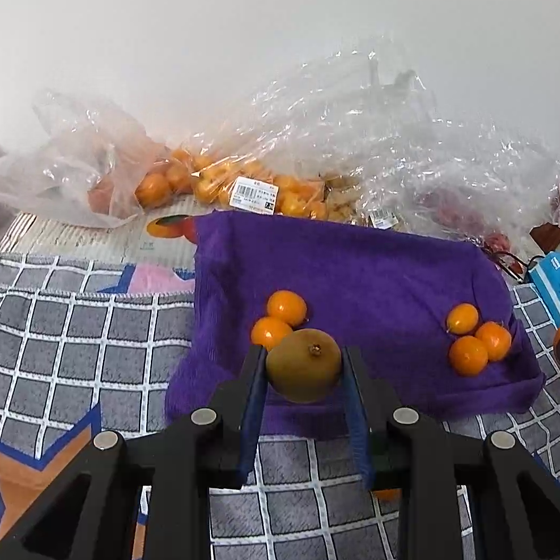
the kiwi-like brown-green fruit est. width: 1.0 in
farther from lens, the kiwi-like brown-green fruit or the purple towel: The purple towel
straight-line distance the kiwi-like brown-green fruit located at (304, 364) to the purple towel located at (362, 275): 10.3 in
